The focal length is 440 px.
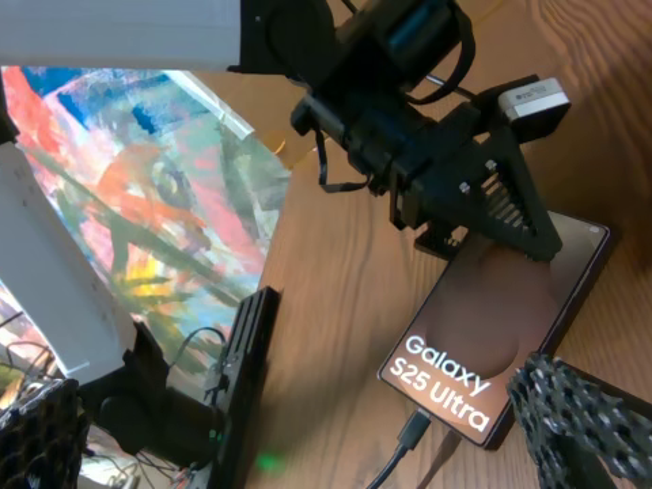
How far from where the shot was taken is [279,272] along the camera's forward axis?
0.63 metres

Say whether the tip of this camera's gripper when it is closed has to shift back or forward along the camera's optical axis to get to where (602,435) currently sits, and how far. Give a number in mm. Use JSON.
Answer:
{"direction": "back", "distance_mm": 22}

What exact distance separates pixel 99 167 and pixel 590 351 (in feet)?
3.29

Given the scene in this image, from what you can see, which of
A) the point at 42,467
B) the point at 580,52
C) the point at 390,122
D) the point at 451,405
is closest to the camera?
the point at 42,467

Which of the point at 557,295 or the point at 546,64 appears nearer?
the point at 557,295

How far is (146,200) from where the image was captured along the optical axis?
102.2 cm

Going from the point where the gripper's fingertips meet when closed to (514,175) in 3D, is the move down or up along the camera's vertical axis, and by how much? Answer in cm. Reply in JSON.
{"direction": "up", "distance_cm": 7.4}

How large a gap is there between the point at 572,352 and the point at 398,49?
223mm

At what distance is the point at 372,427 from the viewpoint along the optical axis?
13.55 inches

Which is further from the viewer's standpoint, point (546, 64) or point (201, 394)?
point (201, 394)

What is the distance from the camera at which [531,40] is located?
1.699ft

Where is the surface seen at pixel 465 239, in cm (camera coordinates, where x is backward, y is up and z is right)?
(-33.0, 0.3, 9.9)

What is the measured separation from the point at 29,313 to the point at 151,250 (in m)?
0.87

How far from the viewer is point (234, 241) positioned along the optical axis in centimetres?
107.5

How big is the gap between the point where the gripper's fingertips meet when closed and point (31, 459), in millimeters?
47

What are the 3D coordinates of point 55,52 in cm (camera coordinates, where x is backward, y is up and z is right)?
(-24.3, 11.4, -16.0)

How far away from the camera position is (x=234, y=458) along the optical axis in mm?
426

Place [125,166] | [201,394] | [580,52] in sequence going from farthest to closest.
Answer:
[125,166], [201,394], [580,52]

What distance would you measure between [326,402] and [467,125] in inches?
10.25

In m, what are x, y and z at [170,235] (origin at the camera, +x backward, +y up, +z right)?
(-1.100, 0.023, -0.401)

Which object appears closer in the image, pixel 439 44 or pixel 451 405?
pixel 451 405

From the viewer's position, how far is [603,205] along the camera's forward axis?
1.048 ft

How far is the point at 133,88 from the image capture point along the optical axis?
2.691 ft

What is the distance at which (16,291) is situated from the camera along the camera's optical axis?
0.986 feet

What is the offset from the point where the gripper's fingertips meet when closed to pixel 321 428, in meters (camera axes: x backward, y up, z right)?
(-0.288, -0.125, 0.005)

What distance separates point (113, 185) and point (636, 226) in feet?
3.30

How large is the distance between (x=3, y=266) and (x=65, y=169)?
0.82 meters
